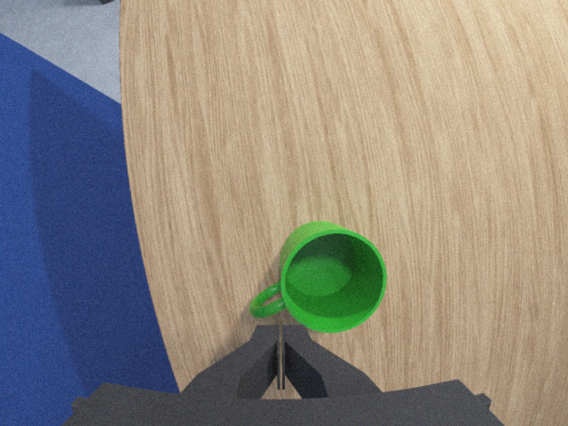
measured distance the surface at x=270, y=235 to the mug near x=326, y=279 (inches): 2.9
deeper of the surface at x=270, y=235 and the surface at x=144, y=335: surface at x=144, y=335
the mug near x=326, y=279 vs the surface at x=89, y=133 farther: surface at x=89, y=133
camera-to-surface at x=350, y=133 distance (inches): 12.6
